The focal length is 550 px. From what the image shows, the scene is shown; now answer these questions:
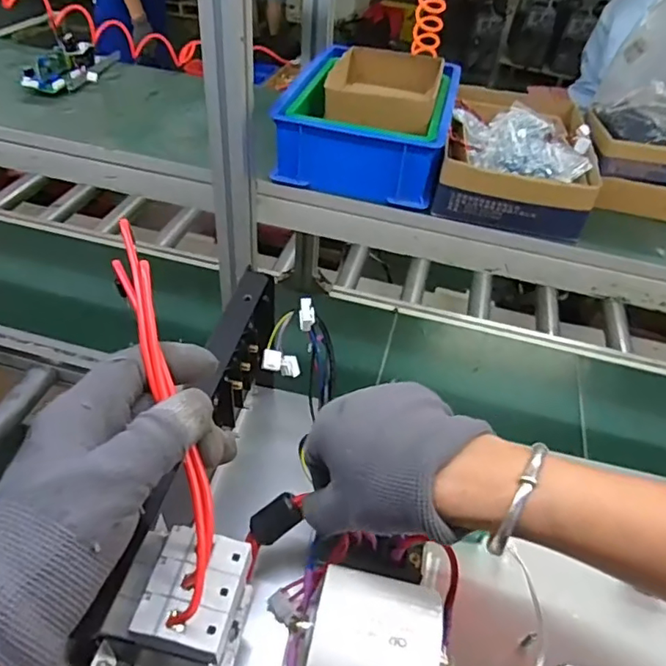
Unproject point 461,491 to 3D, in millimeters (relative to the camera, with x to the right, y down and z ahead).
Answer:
(62, 76, 265)

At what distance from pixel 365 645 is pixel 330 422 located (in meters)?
0.123

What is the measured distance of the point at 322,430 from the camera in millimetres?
318

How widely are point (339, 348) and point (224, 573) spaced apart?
0.795 metres

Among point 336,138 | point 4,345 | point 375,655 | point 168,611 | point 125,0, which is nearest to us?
point 168,611

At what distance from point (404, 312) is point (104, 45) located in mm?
1138

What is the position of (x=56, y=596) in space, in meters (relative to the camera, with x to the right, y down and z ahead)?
(-0.104, 0.099, 0.207)

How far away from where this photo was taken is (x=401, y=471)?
27.4 cm

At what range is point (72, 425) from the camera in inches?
9.45

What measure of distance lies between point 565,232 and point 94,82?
2.384 ft

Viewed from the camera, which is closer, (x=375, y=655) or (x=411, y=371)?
(x=375, y=655)

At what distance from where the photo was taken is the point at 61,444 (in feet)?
0.764

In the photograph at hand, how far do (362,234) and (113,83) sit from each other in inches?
19.94

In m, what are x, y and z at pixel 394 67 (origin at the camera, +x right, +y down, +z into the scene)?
(0.086, -0.369, 0.766)

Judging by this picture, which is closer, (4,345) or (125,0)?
(4,345)

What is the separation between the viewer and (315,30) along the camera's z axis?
2.734 ft

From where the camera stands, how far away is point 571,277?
2.120ft

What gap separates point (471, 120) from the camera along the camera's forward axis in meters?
0.719

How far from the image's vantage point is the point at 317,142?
624 mm

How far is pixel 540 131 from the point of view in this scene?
72.3cm

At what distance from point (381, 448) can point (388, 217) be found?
0.427 metres

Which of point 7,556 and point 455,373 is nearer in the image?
point 7,556

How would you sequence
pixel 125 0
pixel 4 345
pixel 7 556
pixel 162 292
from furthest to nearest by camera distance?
pixel 125 0
pixel 162 292
pixel 4 345
pixel 7 556
